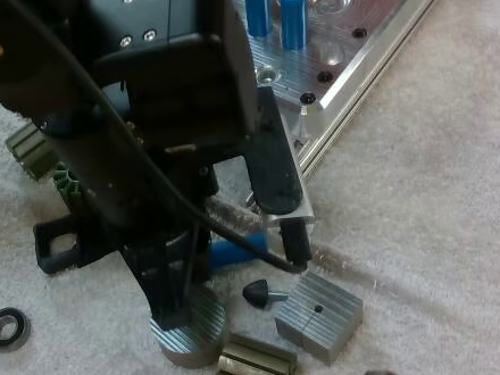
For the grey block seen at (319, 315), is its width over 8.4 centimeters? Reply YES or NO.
NO

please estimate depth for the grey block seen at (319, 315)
43.3 centimeters

